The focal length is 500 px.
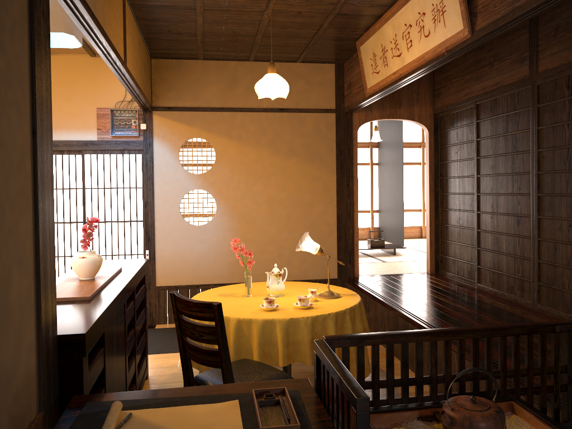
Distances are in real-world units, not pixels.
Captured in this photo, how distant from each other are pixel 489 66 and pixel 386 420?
166 inches

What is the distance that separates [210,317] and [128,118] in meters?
3.67

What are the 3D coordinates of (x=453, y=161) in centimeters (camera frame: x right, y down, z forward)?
(197, -45, 581)

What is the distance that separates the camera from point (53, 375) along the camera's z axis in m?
1.87

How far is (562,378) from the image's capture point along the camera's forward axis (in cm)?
215

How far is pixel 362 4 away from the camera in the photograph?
409 centimetres

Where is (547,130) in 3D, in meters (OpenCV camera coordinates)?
(2.20, -0.58, 4.17)

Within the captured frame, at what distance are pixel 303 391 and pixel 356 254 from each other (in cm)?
429

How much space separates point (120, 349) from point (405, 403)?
166 centimetres

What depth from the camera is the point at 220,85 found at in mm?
5749

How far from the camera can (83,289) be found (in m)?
2.74

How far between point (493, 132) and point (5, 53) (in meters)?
4.53

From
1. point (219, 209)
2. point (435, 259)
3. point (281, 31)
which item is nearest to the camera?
point (281, 31)

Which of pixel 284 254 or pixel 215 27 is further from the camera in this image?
pixel 284 254

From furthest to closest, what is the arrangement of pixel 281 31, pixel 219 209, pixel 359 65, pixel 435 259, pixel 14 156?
pixel 435 259
pixel 219 209
pixel 359 65
pixel 281 31
pixel 14 156

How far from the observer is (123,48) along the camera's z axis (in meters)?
3.70

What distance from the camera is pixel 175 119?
18.6 feet

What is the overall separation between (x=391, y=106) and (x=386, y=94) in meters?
1.32

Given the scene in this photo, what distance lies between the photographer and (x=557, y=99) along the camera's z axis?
4.05m

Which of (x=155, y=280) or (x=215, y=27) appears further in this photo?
(x=155, y=280)

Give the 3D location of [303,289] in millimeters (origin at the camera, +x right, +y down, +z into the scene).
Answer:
(142, 742, 4131)

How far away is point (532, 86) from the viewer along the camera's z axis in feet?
14.2

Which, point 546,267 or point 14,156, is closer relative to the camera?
point 14,156
